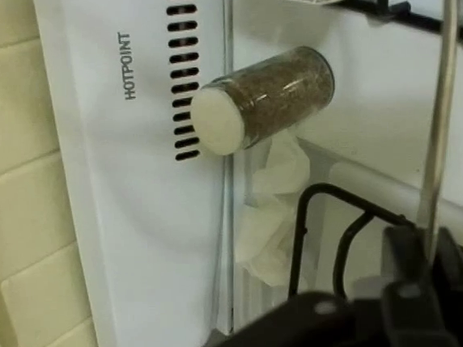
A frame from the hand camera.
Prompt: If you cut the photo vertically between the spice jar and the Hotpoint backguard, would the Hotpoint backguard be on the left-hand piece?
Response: Yes

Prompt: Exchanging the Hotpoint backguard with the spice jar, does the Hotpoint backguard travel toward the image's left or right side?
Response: Right

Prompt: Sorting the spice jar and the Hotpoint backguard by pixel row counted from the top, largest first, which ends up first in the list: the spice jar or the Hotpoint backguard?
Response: The Hotpoint backguard

